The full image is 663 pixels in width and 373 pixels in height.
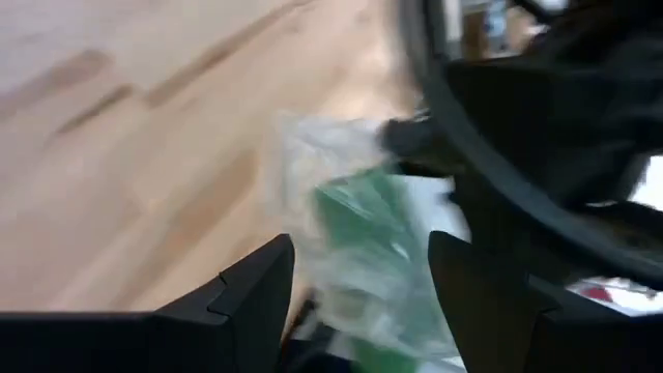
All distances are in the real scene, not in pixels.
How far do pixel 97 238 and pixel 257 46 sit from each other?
7.14 inches

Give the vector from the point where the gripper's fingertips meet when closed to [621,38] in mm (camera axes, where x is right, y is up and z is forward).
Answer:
(90, 72, 6)

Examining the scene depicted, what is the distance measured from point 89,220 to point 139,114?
0.068 metres

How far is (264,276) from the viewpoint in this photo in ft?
0.240

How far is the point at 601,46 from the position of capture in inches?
4.67

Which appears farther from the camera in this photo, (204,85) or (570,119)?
(204,85)

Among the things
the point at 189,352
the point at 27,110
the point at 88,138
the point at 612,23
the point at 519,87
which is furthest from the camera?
the point at 88,138

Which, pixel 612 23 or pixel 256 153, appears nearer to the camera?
pixel 612 23

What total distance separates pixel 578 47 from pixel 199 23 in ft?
0.721

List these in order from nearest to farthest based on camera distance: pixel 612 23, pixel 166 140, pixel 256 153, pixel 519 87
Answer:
1. pixel 519 87
2. pixel 612 23
3. pixel 166 140
4. pixel 256 153

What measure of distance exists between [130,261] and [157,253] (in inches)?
0.70

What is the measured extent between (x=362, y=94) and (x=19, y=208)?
339mm

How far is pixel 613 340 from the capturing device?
0.146ft

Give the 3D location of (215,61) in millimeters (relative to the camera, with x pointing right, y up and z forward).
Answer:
(-85, 93, 242)

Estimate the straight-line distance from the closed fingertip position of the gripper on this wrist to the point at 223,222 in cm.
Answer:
18.2

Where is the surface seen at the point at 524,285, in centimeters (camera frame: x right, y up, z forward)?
(3.9, -2.0, 6.8)

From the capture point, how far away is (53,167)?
0.562 feet

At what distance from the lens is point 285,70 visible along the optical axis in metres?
0.301

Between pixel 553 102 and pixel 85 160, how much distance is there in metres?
0.216

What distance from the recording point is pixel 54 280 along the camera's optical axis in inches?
6.96

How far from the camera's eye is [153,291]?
222 millimetres

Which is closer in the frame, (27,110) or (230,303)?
(230,303)

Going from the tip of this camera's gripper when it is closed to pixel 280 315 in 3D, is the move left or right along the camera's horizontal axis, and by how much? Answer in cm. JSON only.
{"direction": "left", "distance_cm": 2.4}

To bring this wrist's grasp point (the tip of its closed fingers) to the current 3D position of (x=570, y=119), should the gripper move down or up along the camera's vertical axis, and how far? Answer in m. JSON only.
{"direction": "up", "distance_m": 0.038}

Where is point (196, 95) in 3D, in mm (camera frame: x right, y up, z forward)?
(-96, 65, 233)

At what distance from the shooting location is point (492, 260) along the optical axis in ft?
0.266

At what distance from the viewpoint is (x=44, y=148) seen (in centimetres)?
16.7
